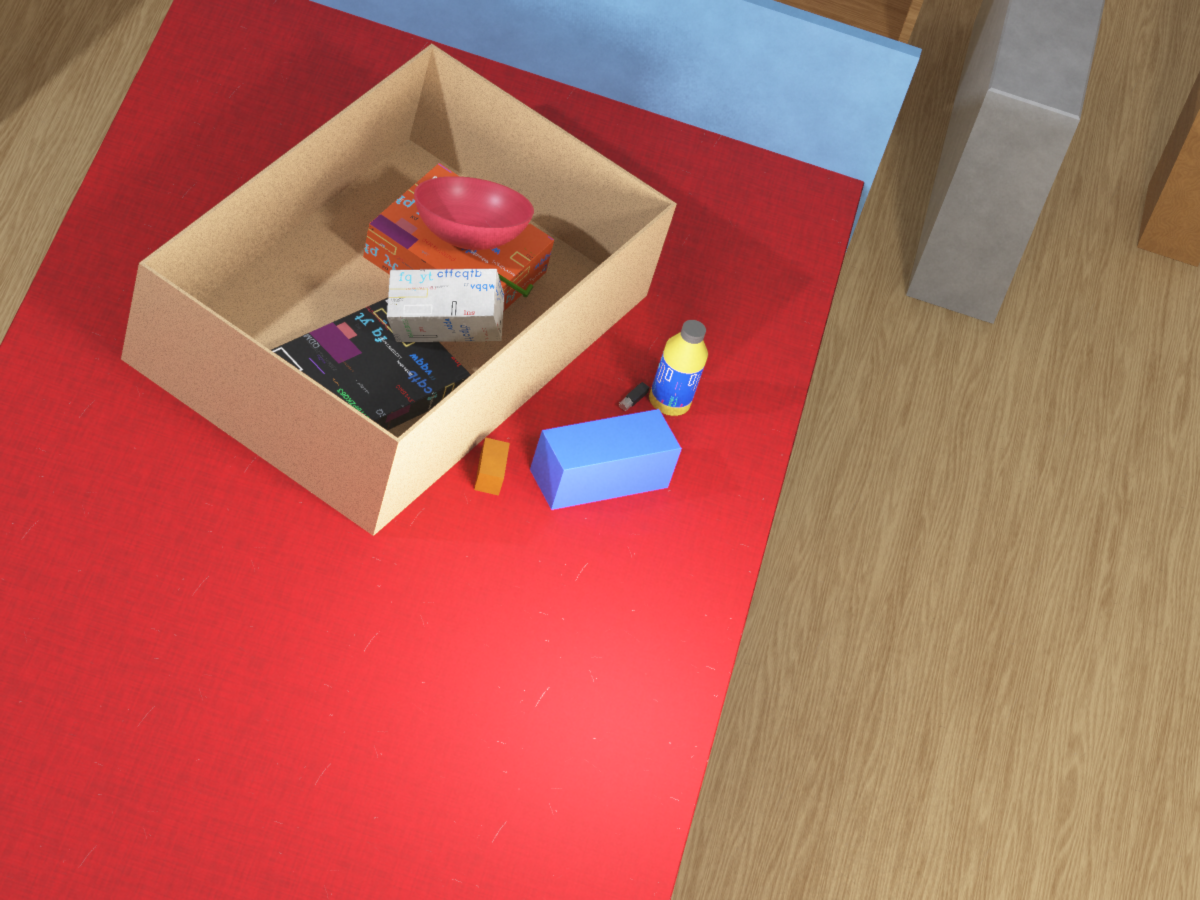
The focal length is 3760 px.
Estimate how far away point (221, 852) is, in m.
4.200
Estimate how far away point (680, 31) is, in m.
5.099
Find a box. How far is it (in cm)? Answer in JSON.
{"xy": [605, 459], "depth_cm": 463.5}
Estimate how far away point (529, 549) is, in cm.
460.8
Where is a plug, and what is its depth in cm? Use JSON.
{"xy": [634, 396], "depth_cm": 480.9}
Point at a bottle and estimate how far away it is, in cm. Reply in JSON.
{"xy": [680, 370], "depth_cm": 475.9}
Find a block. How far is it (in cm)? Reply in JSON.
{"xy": [492, 466], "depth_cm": 464.4}
